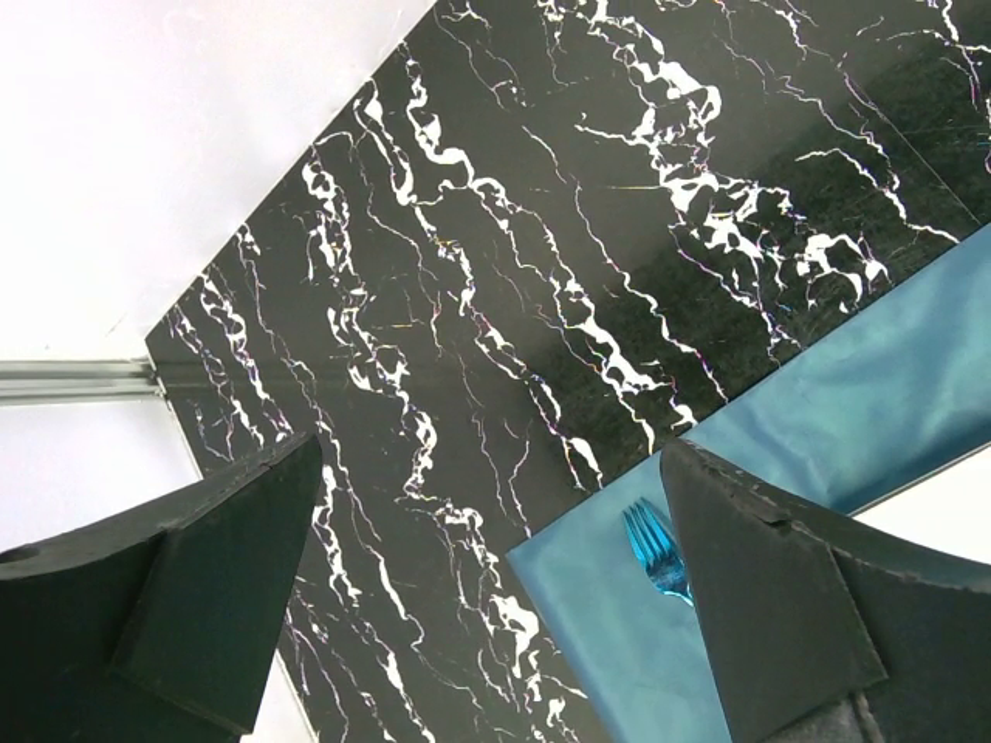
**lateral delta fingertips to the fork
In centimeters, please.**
Probably 9.9 cm right.

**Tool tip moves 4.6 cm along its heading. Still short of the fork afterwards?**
yes

